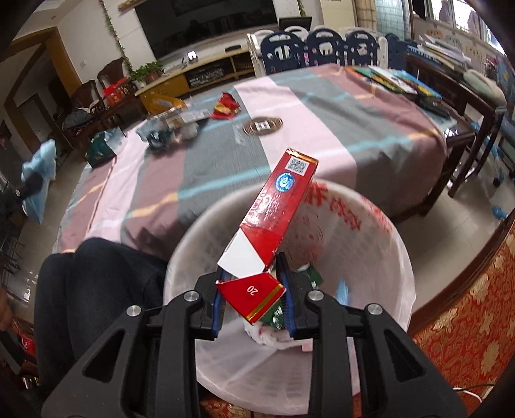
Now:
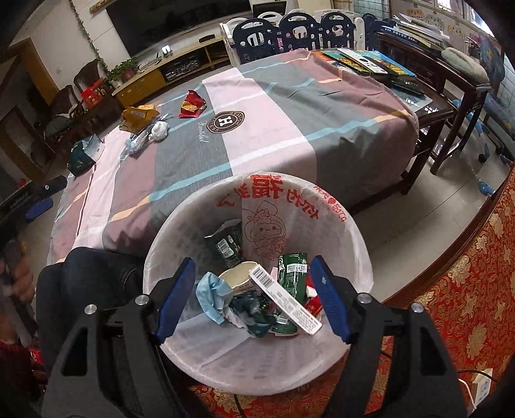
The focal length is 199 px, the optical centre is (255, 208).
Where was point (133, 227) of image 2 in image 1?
[156, 224]
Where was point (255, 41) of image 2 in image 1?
[281, 54]
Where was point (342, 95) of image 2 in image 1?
[377, 110]
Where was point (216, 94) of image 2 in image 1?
[250, 99]
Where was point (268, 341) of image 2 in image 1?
[295, 357]
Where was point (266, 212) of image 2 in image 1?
[305, 220]
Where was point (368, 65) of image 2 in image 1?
[399, 84]
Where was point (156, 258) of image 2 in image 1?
[182, 260]
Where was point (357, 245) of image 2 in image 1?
[402, 258]
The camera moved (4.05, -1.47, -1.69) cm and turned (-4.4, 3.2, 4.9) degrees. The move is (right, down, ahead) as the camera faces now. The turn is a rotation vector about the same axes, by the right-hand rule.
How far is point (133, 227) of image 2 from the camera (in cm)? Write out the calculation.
In image 1: (156, 224)
Lens distortion: too large to triangulate
Depth ≈ 29.6 cm
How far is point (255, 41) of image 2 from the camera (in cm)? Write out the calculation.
In image 1: (281, 54)
Lens distortion: too large to triangulate
Depth ≈ 114.0 cm
